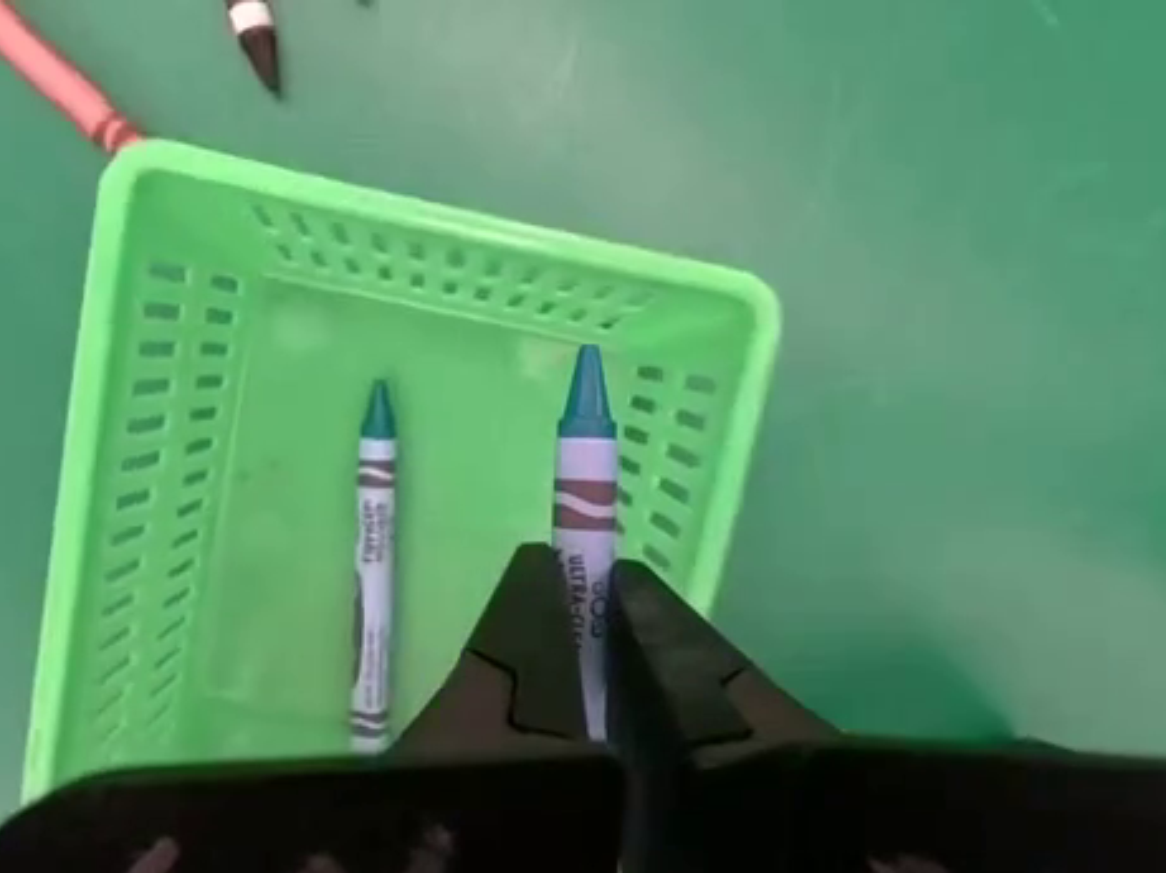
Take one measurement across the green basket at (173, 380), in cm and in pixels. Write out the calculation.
True size ~ 11.0 cm
Edge pixels: (65, 466), (723, 558)
Size in the image = sqrt((723 - 65)**2 + (558 - 466)**2) = 664 px
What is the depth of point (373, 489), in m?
0.182
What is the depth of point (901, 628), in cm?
20.3
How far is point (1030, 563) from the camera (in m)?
0.204
